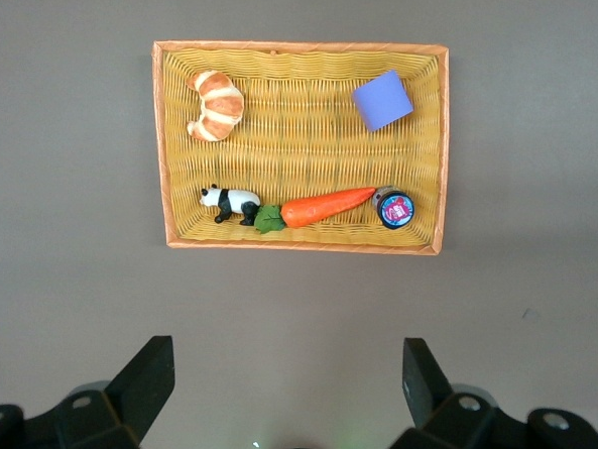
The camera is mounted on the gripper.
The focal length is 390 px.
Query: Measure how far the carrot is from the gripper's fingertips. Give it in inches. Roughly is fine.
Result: 17
